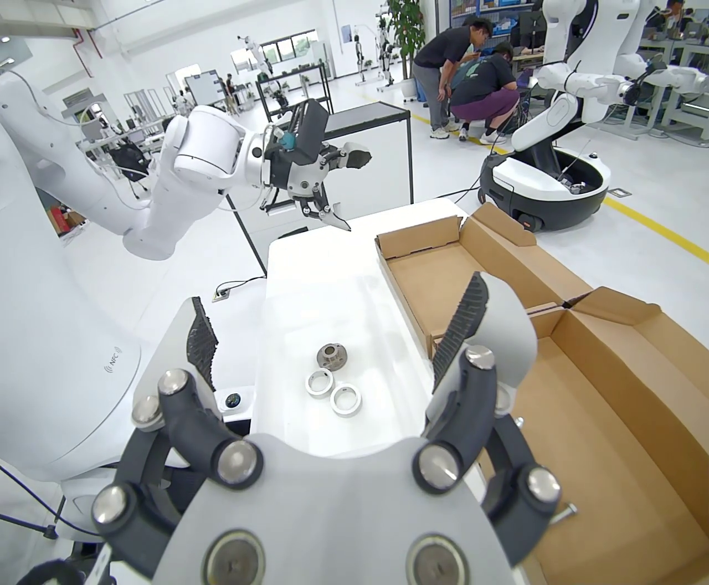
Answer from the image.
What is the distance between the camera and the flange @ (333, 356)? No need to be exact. 467 mm
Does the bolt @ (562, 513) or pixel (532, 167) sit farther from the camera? Pixel (532, 167)
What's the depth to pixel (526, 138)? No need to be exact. 1582 mm
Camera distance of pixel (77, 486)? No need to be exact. 332 mm
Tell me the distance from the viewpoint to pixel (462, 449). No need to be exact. 62 mm
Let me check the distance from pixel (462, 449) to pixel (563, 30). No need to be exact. 1790 mm
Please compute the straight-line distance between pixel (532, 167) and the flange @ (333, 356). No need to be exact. 1851 mm
